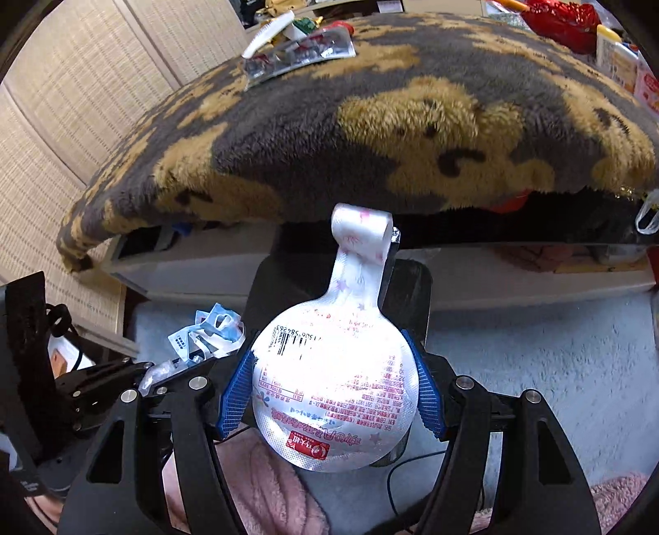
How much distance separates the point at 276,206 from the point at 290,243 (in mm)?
125

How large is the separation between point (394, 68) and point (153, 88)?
35.43 inches

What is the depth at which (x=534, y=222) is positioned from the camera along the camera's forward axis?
8.95 inches

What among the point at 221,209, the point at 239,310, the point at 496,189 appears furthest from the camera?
the point at 239,310

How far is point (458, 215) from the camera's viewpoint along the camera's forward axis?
0.258 m

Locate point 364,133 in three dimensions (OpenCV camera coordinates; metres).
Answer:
(0.019, -0.073, 0.119)

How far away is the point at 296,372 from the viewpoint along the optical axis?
92mm

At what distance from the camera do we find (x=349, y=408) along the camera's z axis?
8.1cm

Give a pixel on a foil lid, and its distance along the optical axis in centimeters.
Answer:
(334, 391), 8.5 centimeters

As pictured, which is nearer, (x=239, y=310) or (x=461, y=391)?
(x=461, y=391)

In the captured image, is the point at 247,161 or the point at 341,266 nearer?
the point at 341,266

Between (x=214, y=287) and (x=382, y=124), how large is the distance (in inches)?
17.46

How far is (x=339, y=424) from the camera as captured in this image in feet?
0.261

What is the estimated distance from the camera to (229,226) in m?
0.346

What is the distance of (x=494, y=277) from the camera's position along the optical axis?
0.344 m

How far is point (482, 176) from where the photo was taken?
0.128 metres

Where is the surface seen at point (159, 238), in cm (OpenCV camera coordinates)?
(-30.5, -5.8, 38.1)

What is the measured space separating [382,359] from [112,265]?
0.637m
